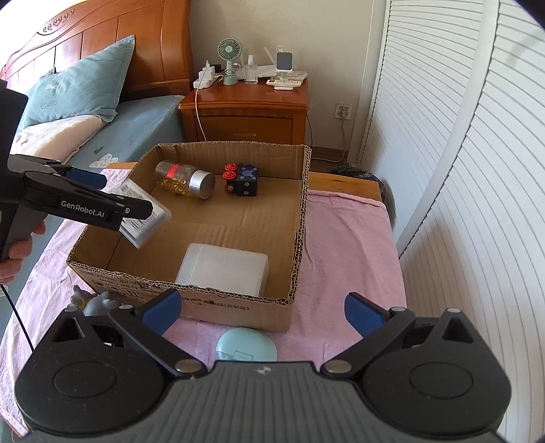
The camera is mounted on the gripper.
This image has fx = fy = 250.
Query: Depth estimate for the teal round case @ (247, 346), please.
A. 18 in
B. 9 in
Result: B. 9 in
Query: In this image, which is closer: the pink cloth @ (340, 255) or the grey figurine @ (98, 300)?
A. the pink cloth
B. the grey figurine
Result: B. the grey figurine
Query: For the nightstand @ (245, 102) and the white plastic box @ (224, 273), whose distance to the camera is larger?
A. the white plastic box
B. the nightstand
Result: B. the nightstand
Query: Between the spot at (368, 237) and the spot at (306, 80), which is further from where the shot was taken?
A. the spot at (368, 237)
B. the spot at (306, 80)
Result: B. the spot at (306, 80)
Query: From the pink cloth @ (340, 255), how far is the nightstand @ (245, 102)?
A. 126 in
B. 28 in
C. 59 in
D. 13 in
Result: B. 28 in
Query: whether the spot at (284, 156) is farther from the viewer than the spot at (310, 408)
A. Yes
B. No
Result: A. Yes
